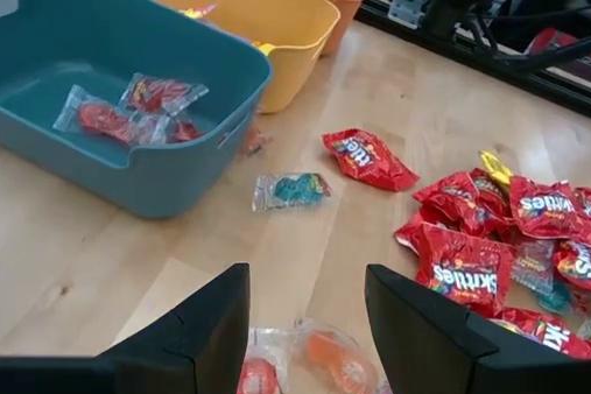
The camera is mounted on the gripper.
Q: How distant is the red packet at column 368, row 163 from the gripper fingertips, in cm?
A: Approximately 24.7 cm.
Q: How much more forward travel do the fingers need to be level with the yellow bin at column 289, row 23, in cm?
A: About 36.9 cm, forward only.
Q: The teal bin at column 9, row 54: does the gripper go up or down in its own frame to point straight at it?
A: Move up.
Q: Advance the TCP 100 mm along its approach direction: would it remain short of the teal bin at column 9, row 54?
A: Yep
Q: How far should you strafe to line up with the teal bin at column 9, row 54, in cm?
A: Best guess: 22.0 cm to the left.
